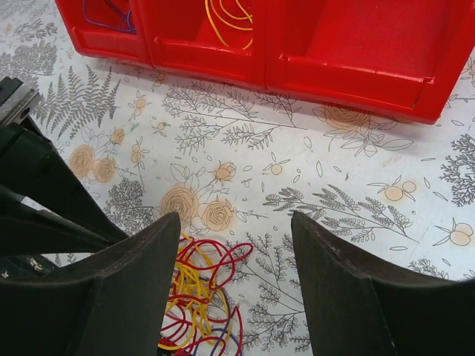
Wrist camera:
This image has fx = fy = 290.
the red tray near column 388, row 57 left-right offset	4.7 inches right
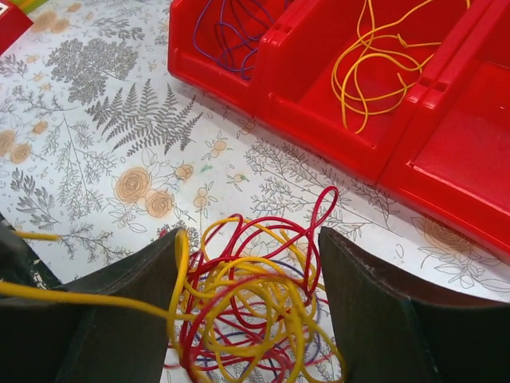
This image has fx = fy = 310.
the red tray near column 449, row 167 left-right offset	6.2 inches right
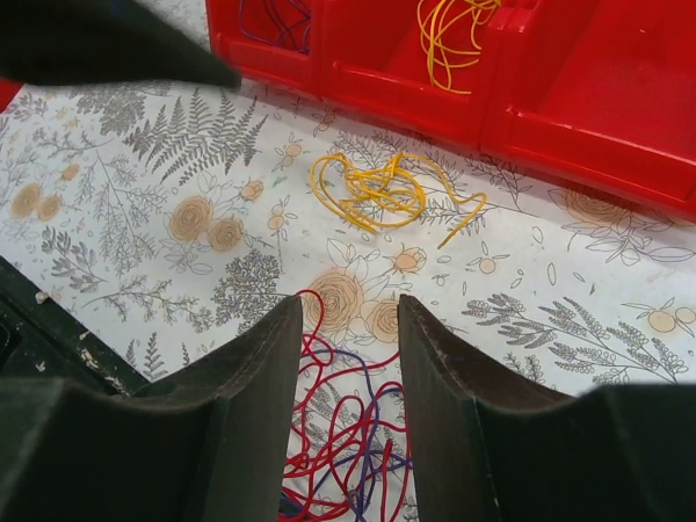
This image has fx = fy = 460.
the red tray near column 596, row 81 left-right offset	6.0 inches right
